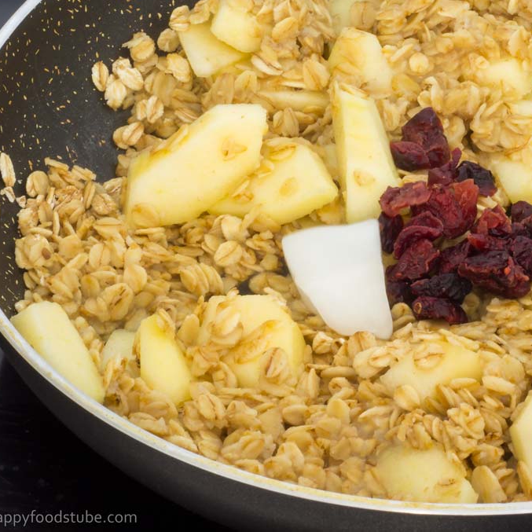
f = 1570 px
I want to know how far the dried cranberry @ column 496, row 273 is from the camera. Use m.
0.350 m
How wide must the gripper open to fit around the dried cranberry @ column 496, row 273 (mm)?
10 mm
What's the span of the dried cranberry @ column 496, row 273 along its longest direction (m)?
0.015 m
